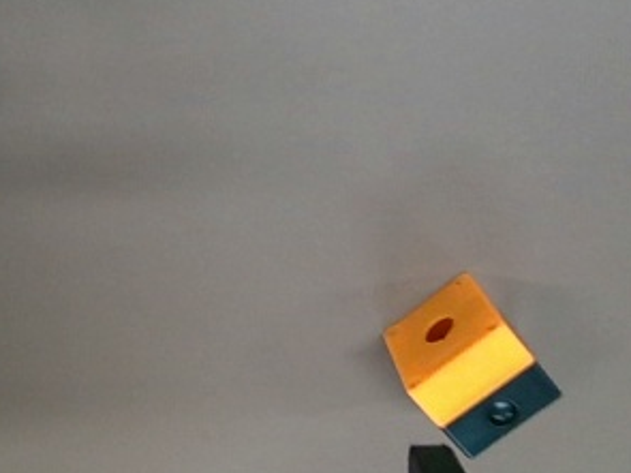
**So which is further, the orange block at (467, 360) or the spot at (531, 345)?**
The spot at (531, 345)

**What's the camera's distance to the spot at (334, 182)?**
53.7 cm

**Please determine how far apart the spot at (129, 437) and the spot at (531, 345) are.**
28.9 cm

**Distance from camera: which is greater, the spot at (129, 437) or the spot at (206, 63)?**
The spot at (129, 437)

